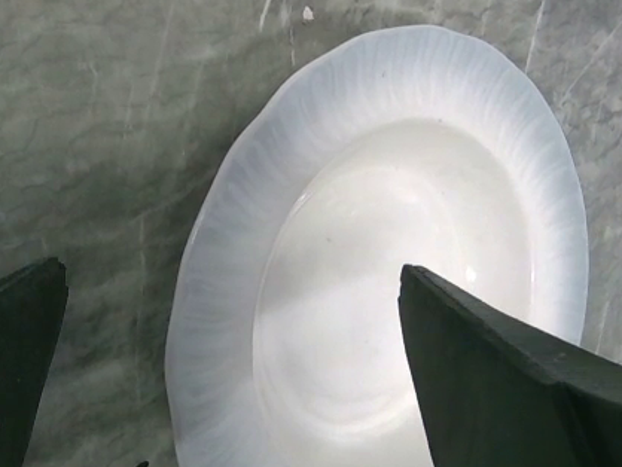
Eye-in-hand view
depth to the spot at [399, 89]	8 inches
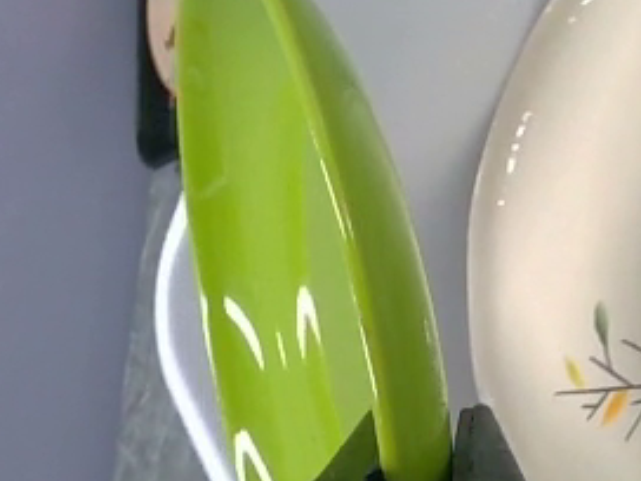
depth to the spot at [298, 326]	9 inches
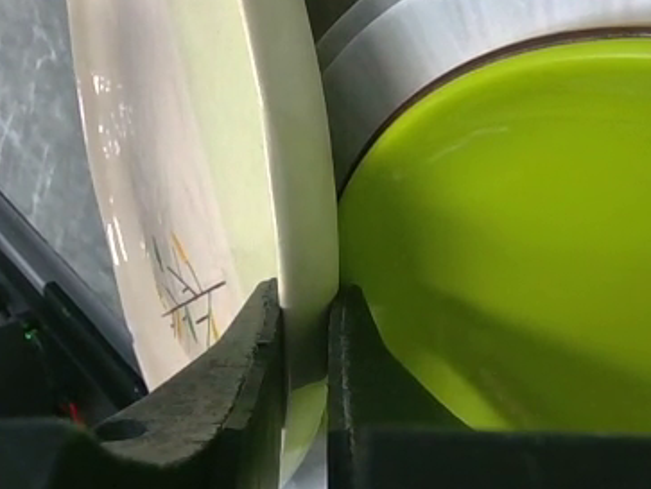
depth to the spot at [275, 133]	5 inches
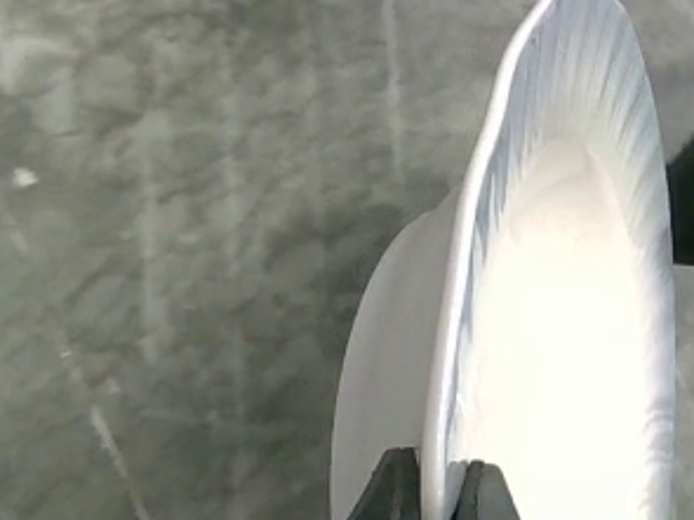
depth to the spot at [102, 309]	11 inches
